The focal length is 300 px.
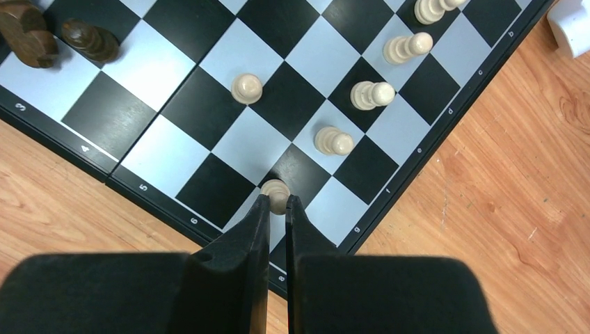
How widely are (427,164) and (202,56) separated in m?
0.162

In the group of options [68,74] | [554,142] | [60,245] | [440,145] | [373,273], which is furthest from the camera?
[554,142]

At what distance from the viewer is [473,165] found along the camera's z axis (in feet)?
0.717

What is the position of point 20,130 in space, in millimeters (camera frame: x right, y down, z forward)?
(-129, -17, 141)

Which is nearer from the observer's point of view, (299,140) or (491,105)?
(299,140)

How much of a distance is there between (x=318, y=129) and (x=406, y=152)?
0.196ft

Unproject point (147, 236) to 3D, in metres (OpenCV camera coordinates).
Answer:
(-0.085, 0.042, 0.176)

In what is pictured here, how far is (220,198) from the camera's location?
0.166 m

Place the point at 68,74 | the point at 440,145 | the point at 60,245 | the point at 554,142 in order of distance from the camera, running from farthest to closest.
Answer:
the point at 554,142 > the point at 440,145 > the point at 60,245 > the point at 68,74

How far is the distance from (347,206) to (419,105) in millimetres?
76

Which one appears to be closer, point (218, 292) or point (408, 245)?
point (218, 292)

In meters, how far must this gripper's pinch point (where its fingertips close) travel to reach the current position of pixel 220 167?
0.040

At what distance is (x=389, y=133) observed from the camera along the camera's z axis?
0.594 ft

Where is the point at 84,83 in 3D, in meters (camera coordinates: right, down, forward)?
(-0.100, -0.039, 0.142)

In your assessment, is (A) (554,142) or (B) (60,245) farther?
(A) (554,142)

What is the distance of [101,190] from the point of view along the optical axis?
16.6 cm

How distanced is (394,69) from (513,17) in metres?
0.090

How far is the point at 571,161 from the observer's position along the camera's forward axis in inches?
9.40

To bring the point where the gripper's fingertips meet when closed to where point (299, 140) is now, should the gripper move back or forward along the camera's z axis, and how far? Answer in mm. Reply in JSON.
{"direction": "forward", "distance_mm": 20}

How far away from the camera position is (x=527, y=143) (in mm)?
226

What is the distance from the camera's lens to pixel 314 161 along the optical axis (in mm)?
174

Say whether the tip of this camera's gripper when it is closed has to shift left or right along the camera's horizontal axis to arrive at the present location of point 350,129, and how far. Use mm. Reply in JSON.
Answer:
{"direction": "right", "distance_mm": 40}

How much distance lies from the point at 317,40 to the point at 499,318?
269 mm

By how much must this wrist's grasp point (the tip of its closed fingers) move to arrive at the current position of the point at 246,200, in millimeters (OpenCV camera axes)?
(-20, 1, 20)

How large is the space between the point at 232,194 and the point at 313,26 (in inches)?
4.00

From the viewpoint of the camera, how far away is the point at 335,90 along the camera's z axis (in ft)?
0.555

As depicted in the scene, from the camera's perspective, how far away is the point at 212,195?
0.164 m
